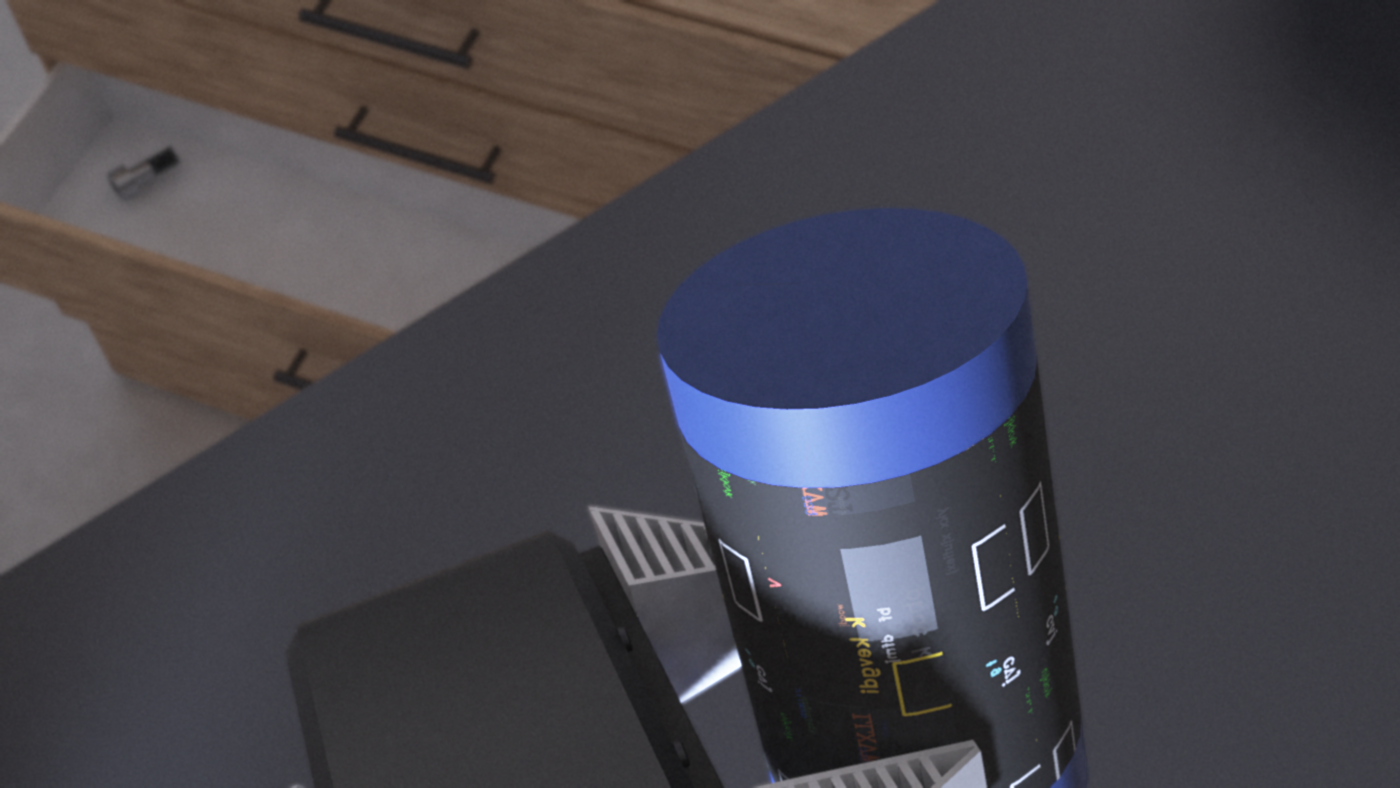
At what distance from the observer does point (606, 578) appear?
0.366 meters

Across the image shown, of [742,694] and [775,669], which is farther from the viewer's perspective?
[742,694]

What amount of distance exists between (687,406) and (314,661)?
101 mm

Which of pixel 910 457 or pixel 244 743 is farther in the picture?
pixel 244 743

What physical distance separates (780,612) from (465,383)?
0.512 metres

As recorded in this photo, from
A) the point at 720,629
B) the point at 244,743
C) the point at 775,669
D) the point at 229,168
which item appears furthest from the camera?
the point at 229,168

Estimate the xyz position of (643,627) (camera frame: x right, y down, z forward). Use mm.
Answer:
(-11, 46, 355)

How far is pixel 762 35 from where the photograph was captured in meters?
1.256

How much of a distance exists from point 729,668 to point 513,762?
0.231 feet

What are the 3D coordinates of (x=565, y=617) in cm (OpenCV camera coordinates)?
(-2.5, 4.2, 33.7)

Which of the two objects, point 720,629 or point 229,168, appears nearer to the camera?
point 720,629

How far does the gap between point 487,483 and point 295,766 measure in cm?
14.3

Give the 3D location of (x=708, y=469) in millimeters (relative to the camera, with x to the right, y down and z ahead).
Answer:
(1, 12, 294)

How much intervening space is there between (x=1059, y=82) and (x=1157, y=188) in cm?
7.8

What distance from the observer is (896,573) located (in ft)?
0.946

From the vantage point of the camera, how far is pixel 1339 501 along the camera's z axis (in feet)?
2.465

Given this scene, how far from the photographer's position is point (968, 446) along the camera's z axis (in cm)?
28.0

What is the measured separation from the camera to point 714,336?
295mm

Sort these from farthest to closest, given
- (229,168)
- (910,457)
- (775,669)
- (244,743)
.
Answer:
(229,168), (244,743), (775,669), (910,457)

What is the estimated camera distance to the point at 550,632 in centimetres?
33.5

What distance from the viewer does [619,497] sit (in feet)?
2.504

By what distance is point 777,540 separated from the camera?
290 mm

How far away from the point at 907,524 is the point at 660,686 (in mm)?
74
